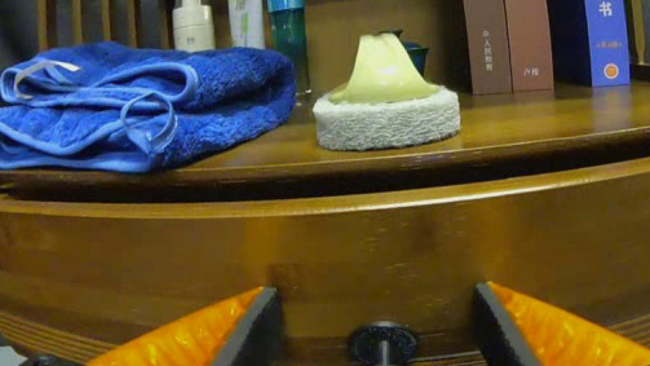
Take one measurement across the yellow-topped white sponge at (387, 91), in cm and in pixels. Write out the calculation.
Real size ≈ 6.0 cm
Opposite edges: (325, 94), (447, 89)
Size in pixels = √((447 − 325)² + (94 − 89)²) = 122 px
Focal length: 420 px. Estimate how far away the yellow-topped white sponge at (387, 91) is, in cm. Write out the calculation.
Depth = focal length × real size ÷ size in pixels = 420 × 6.0 ÷ 122 = 20.7 cm
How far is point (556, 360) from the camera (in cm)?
8.5
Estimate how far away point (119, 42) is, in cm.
38.8
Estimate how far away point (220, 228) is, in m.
0.137
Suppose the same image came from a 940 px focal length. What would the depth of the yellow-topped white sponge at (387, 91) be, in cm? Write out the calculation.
Depth = focal length × real size ÷ size in pixels = 940 × 6.0 ÷ 122 = 46.2 cm
